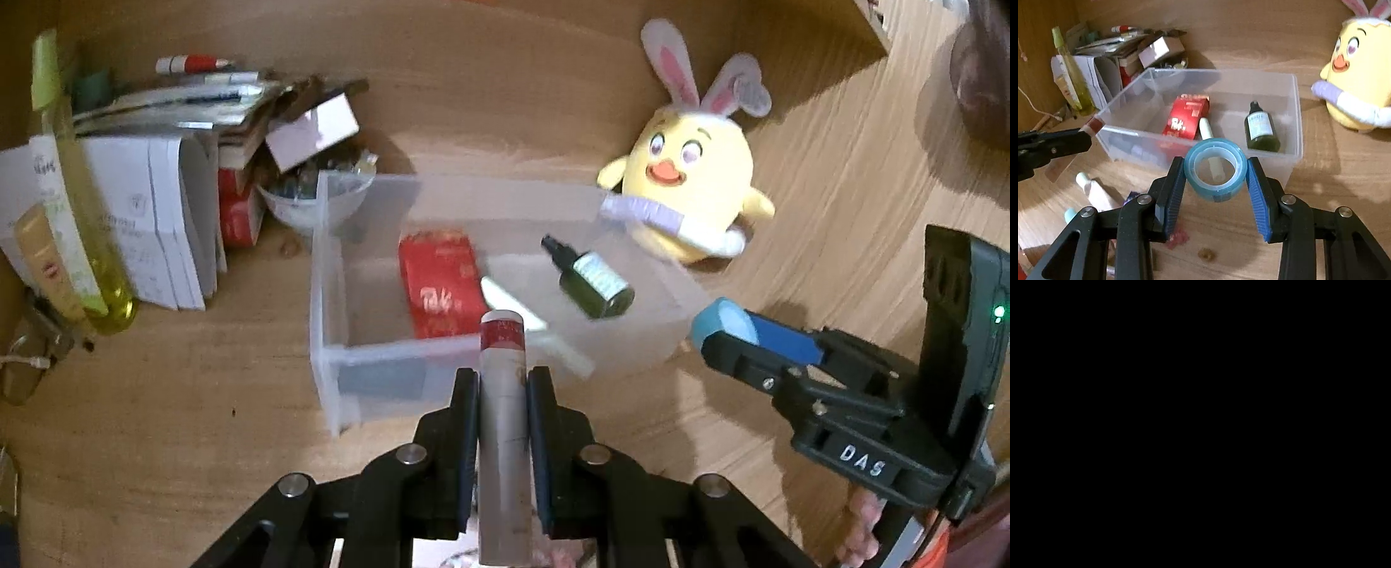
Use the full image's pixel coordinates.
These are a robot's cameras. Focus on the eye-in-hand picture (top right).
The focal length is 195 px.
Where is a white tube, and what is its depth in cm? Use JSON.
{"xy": [1206, 128], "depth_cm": 28.1}
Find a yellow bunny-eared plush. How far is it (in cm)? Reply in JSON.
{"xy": [1366, 82], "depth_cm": 19.0}
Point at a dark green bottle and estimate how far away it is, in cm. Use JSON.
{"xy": [1260, 128], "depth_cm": 23.3}
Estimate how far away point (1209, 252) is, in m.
0.158
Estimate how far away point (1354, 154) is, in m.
0.224
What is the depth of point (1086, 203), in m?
0.208
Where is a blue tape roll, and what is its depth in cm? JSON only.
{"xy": [1216, 174], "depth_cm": 21.8}
